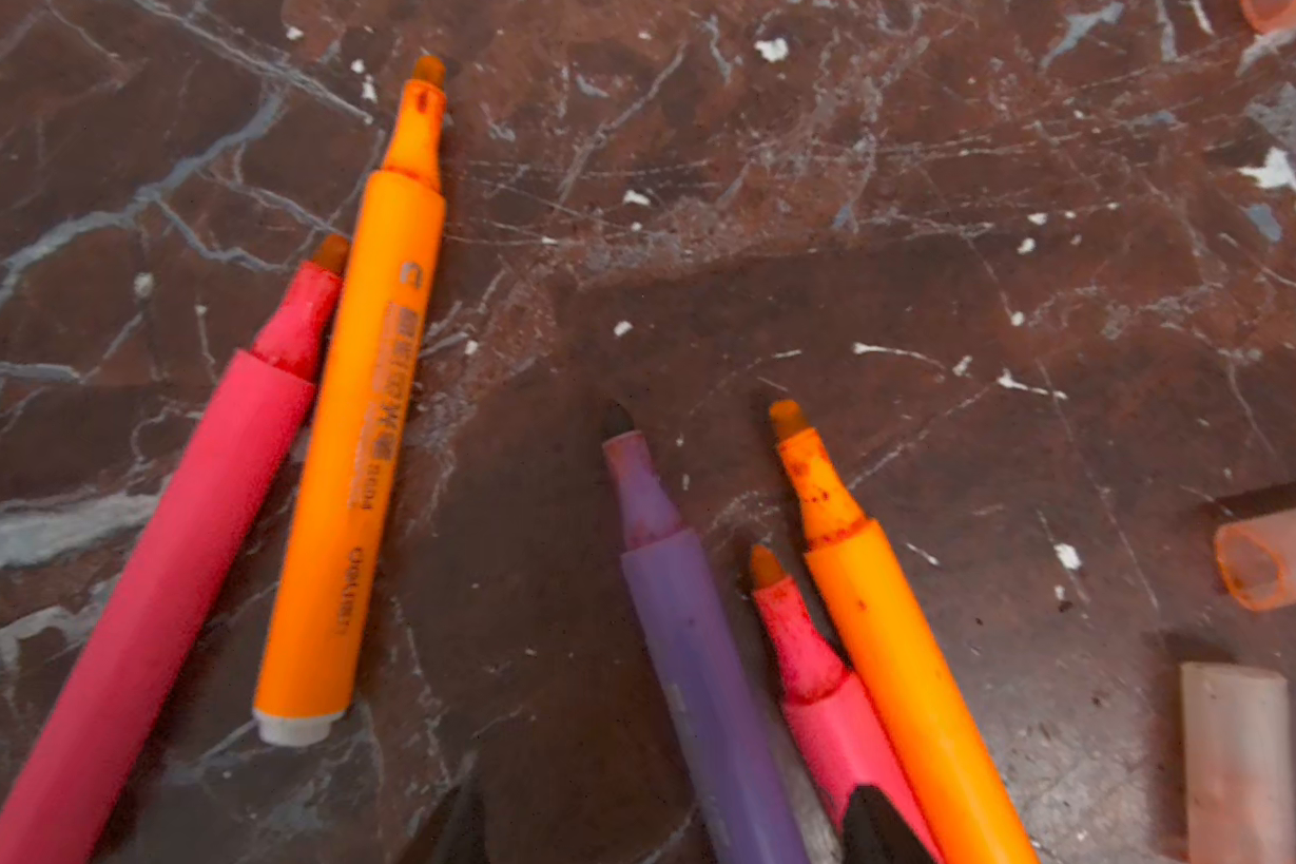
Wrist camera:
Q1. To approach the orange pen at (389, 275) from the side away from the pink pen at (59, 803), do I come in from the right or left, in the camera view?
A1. right

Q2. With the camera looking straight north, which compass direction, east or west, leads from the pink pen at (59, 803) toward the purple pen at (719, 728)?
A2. east

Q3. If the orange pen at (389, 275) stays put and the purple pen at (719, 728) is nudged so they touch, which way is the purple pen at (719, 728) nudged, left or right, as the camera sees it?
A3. left

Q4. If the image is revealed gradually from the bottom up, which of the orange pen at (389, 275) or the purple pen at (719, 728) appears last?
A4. the orange pen

